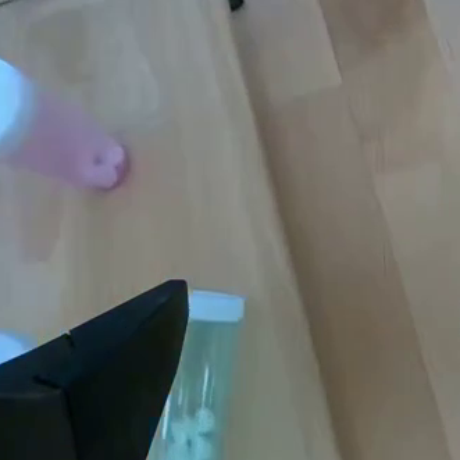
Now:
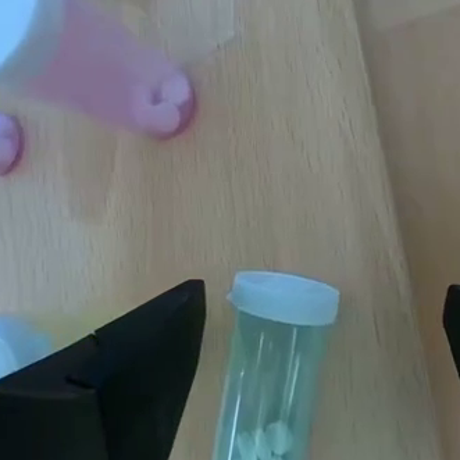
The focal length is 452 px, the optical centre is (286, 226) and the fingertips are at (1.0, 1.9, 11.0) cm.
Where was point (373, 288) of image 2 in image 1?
[270, 297]
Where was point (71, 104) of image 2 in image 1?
[34, 168]
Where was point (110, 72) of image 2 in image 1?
[65, 144]
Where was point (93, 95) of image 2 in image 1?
[52, 160]
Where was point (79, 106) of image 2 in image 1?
[40, 169]
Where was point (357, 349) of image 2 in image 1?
[259, 342]
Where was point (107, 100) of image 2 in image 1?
[62, 164]
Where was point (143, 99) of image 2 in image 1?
[88, 162]
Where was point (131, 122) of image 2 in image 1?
[78, 180]
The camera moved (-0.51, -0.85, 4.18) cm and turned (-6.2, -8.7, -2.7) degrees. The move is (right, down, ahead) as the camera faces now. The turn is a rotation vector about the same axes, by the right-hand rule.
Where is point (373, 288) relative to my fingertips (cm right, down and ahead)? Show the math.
Match in image 1: (270, 297)
Lens distortion: small
Without the rotation = (270, 297) rotated by (6.2, 8.7, 2.7) degrees = (337, 249)
Disparity in y = 249 - 288 = -39 px
Pixels from centre = 249 - 226 = 23 px
Depth = (focal length * move down - pixels from centre * move ahead) / disparity = (452 * (-0.85) - 23 * 4.18) / (-39) = (-384.2 - 96.14) / (-39) = -480.34 / (-39) = 12.3 cm
Right of the camera = (x - centre x) * depth / focal length = (373 - 286) * 12.3 / 452 = 2.4 cm
Down from the camera = (y - centre y) * depth / focal length = (288 - 226) * 12.3 / 452 = 1.7 cm
Offset = (right, down, depth) - fingertips = (2.4, 1.7, 12.3) - (1.0, 1.9, 11.0) = (1.4, -0.2, 1.3) cm
If I closed now, would that point be between the fingertips? maybe
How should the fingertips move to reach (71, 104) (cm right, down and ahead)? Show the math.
Match in image 1: (34, 168)
Lens distortion: small
Without the rotation = (34, 168) rotated by (6.2, 8.7, 2.7) degrees = (117, 113)
Disparity in x = 117 - 71 = 46 px
Pixels from centre = 117 - 286 = -169 px
Depth = (focal length * move right - pixels from centre * move ahead) / disparity = (452 * (-0.51) - (-169) * 4.18) / 46 = (-230.52 - (-706.42)) / 46 = 475.9 / 46 = 10.3 cm
Right of the camera = (x - centre x) * depth / focal length = (71 - 286) * 10.3 / 452 = -4.9 cm
Down from the camera = (y - centre y) * depth / focal length = (104 - 226) * 10.3 / 452 = -2.8 cm
Offset = (right, down, depth) - fingertips = (-4.9, -2.8, 10.3) - (1.0, 1.9, 11.0) = (-5.9, -4.7, -0.7) cm
If I closed now, would that point be between the fingertips? no
